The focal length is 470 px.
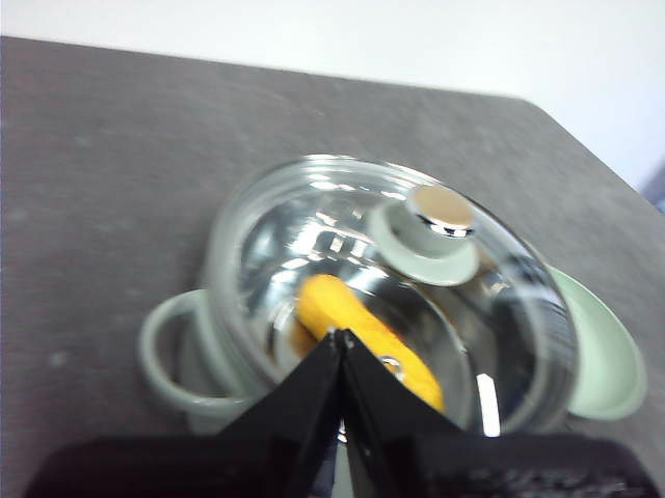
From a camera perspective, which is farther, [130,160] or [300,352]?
[130,160]

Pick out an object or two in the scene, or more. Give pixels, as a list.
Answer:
- yellow-orange corn [353,332]

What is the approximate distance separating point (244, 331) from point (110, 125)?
0.41 meters

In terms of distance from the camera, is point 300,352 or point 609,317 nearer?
point 300,352

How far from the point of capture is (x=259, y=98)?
26.88 inches

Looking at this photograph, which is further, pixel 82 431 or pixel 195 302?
pixel 82 431

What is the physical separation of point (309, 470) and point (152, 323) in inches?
7.11

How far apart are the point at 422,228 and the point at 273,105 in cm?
48.5

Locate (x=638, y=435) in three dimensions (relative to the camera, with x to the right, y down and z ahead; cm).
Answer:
(28.7, 17.9, 45.5)

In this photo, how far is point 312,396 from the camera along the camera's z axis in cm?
9.2

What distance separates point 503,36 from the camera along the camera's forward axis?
2.969 feet

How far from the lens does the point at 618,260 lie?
0.67 m

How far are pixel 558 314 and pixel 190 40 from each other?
0.62 metres

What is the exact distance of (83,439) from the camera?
303mm

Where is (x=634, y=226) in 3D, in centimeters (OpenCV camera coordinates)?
(47.3, -3.7, 76.3)

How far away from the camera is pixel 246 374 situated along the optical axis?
0.736 ft

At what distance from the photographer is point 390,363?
1.031ft

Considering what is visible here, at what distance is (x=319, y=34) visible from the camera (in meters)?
0.76
